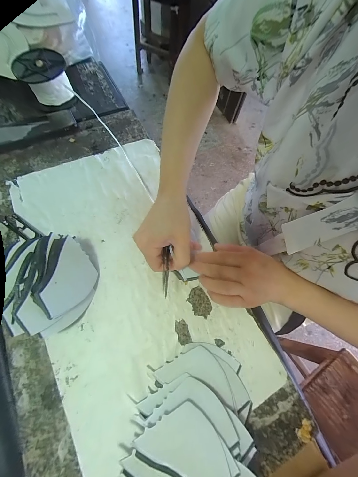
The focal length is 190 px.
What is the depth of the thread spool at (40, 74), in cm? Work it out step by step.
Endpoints: (26, 51), (71, 107)
Actual size ≈ 14.7 cm
Size in the image = √((71 − 26)² + (107 − 51)²) = 72 px
Distance from the camera = focal length × actual size ÷ size in the image = 190 × 14.7 ÷ 72 = 38.8 cm
